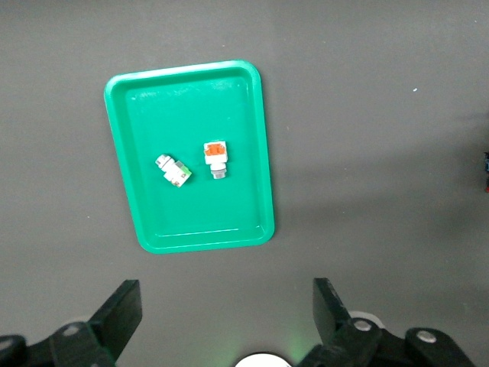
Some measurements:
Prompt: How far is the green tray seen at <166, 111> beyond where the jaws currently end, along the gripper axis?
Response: ~38 cm

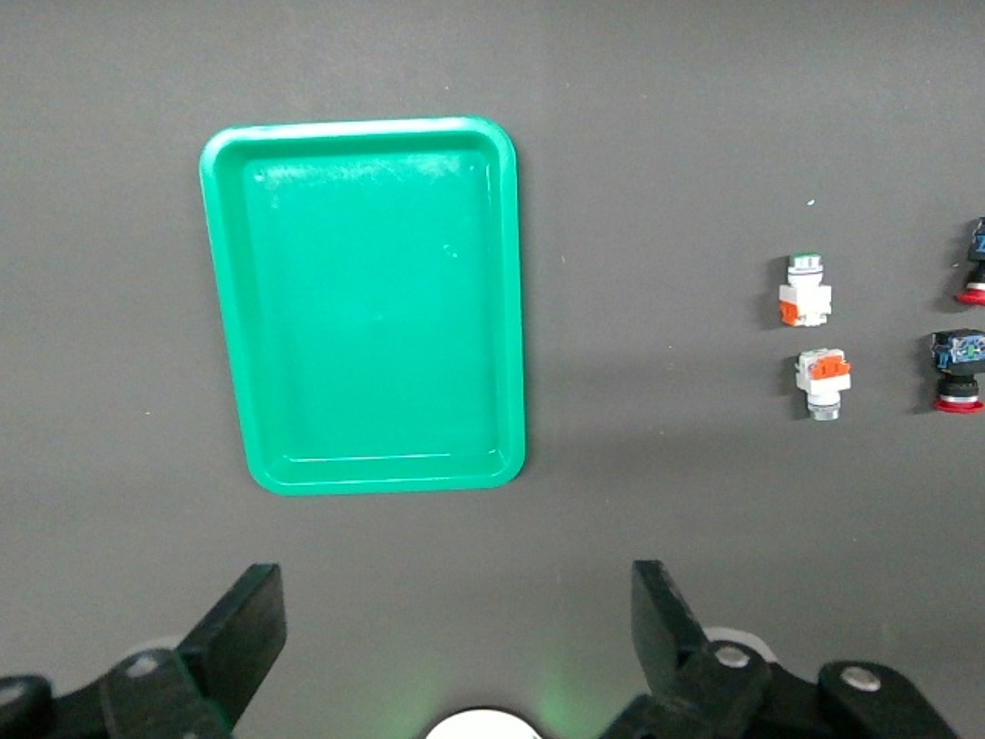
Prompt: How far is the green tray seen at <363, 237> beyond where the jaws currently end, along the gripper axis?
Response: ~38 cm

